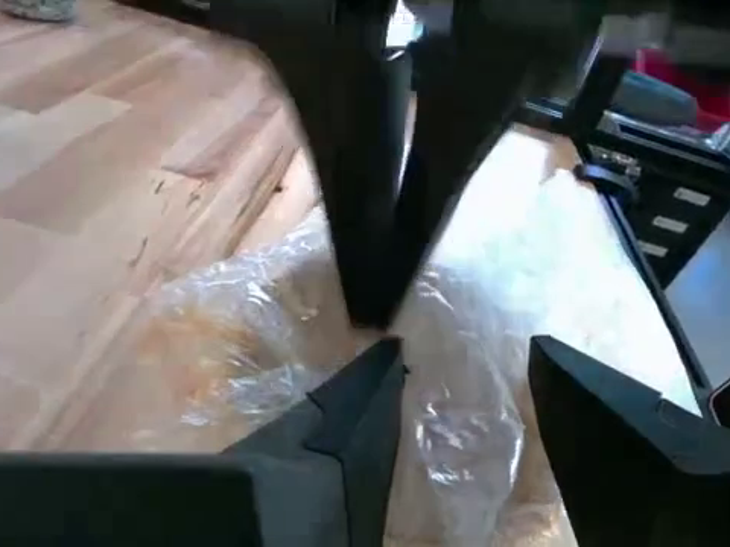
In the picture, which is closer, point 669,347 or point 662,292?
point 669,347

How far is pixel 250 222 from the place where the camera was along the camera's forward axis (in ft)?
1.016

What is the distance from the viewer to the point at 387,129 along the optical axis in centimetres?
11.0

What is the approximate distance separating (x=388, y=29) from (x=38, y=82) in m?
0.372

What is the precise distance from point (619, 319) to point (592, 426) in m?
0.293

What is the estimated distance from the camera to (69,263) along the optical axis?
0.253 metres

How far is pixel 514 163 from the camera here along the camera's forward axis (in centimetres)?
48.1

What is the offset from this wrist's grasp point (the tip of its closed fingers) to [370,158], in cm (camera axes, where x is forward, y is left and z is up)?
(0.5, 1.9, 4.6)

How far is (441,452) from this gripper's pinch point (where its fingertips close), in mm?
80

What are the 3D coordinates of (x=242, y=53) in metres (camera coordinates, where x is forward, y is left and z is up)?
(0.521, 0.125, 0.227)

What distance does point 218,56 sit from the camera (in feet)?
1.642

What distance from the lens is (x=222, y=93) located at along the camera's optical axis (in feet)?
1.441

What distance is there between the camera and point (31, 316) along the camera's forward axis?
0.736 feet

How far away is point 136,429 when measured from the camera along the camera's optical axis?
0.195 metres

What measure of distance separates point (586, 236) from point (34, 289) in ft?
1.229

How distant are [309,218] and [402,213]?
0.710ft

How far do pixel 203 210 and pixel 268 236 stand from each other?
0.143ft

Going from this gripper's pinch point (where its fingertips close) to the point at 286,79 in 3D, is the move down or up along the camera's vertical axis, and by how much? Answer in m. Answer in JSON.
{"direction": "up", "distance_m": 0.064}

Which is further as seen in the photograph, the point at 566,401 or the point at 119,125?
the point at 119,125

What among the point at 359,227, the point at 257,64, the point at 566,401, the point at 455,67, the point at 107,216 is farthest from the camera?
the point at 257,64

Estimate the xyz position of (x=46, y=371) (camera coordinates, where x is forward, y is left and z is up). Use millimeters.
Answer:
(206, 126, -39)

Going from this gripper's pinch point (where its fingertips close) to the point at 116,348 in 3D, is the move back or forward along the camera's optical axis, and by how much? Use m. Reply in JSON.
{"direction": "forward", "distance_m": 0.113}

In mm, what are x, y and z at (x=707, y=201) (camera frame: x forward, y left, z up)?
(588, -438, 93)

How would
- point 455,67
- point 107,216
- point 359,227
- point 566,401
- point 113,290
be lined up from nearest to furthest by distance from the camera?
1. point 566,401
2. point 455,67
3. point 359,227
4. point 113,290
5. point 107,216

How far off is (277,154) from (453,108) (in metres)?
0.298

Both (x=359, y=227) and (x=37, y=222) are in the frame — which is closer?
(x=359, y=227)

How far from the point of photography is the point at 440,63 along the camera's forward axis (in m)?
0.096
